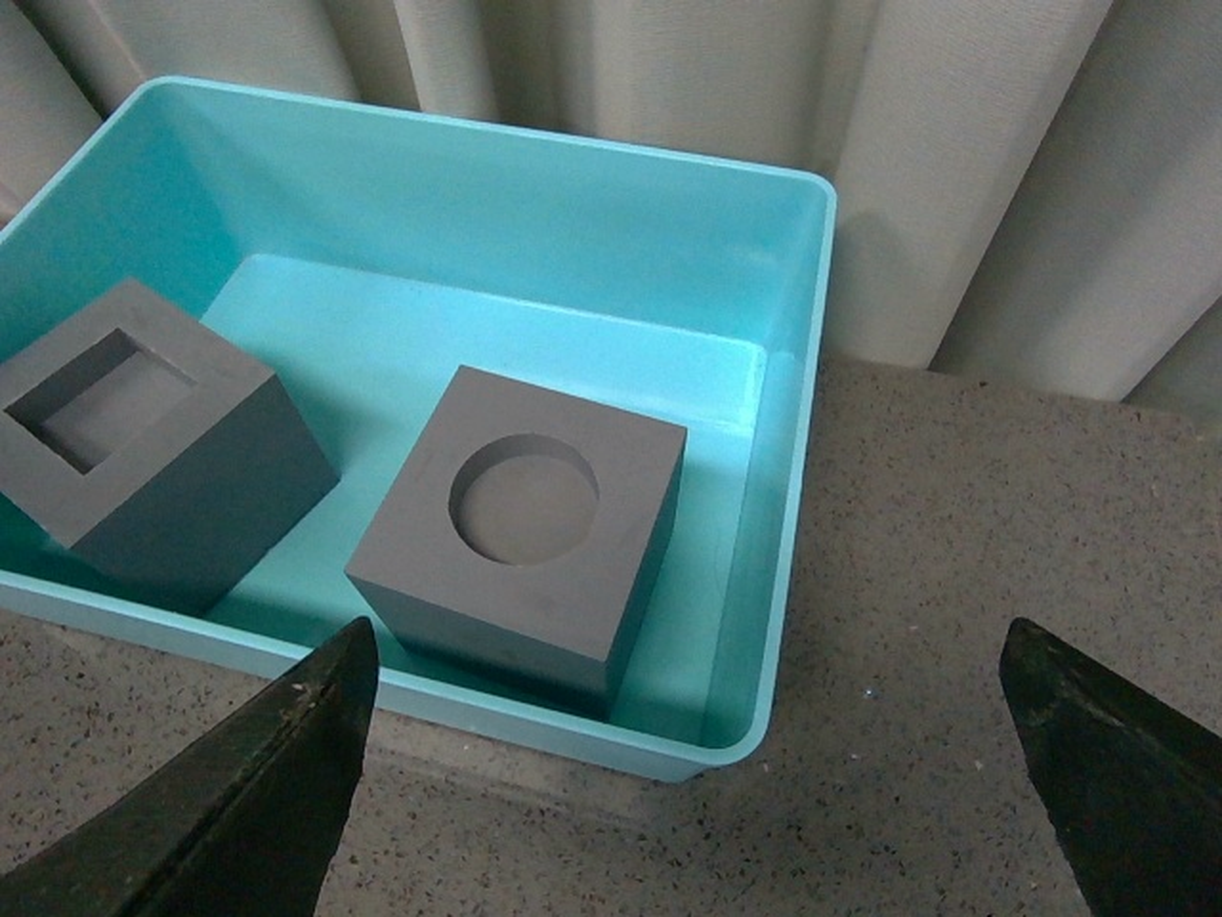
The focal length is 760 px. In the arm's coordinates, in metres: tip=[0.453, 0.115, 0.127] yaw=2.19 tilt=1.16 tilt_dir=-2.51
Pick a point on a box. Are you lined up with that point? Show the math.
Box: pixel (510, 553)
Going straight down, the gripper lands at: (647, 879)
Gap right in the picture ~ -0.045 m
Gap up in the picture ~ 0.086 m
Picture right, in the arm's axes = (cos(yaw), sin(yaw)) = (cos(2.19), sin(2.19)) = (-0.580, 0.814)
Picture up, in the arm's axes = (-sin(yaw), cos(yaw)) = (-0.814, -0.580)
Move = gap right * picture right + gap up * picture up = -0.045 * (-0.580, 0.814) + 0.086 * (-0.814, -0.580) = (-0.044, -0.087) m
Target = tip + move = (0.453, 0.115) + (-0.044, -0.087) = (0.409, 0.028) m
Distance to move = sqrt((-0.044)**2 + (-0.087)**2) = 0.097 m
Lined up (within 0.02 m)? 0.097 >= 0.02, so no
